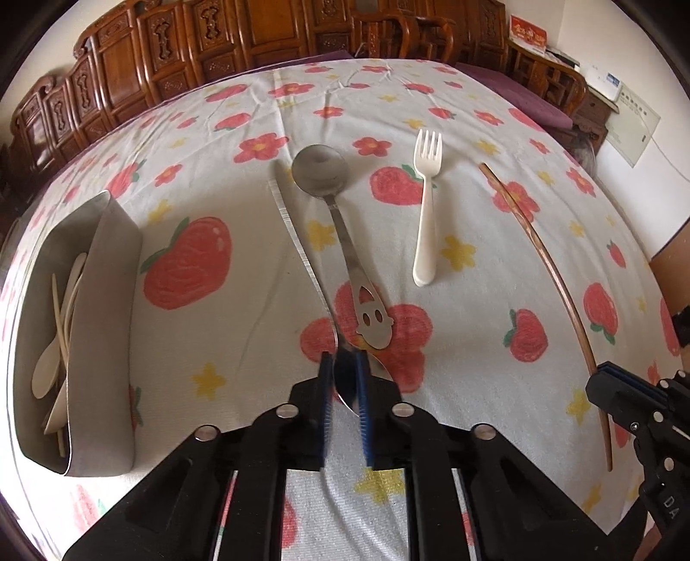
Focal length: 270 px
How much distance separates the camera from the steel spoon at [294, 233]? 17.2 cm
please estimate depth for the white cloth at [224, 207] 18.7 cm
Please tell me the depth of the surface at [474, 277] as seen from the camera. 15.4 cm
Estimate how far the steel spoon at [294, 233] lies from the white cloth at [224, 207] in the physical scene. 6.9 cm
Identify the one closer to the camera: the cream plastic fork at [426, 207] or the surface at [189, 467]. The surface at [189, 467]
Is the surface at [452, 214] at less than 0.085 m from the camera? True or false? False
